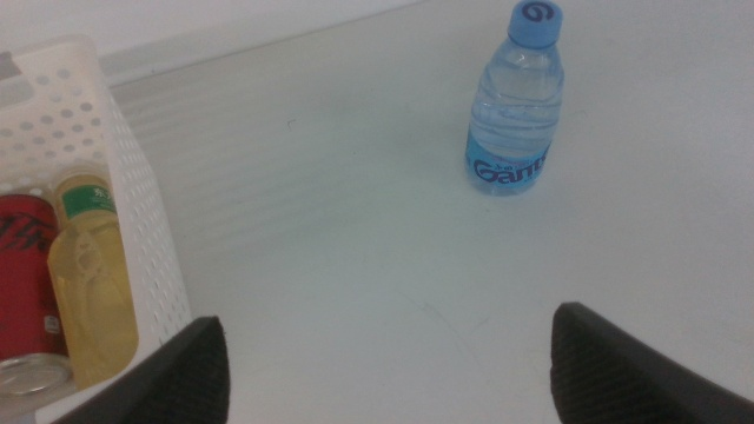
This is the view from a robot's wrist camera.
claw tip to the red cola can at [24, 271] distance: 32.8 centimetres
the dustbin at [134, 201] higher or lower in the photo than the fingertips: Higher
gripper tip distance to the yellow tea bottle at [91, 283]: 29.3 centimetres
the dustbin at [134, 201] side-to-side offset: Left: 15.4 centimetres
